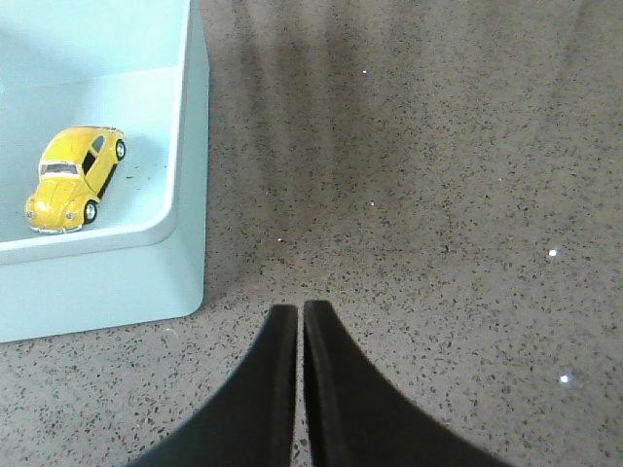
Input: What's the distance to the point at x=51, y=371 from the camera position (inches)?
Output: 11.6
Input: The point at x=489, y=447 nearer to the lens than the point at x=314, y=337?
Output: no
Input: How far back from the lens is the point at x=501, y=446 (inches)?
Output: 9.8
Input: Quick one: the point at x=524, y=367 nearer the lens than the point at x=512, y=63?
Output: yes
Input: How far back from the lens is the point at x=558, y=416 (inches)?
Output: 10.1
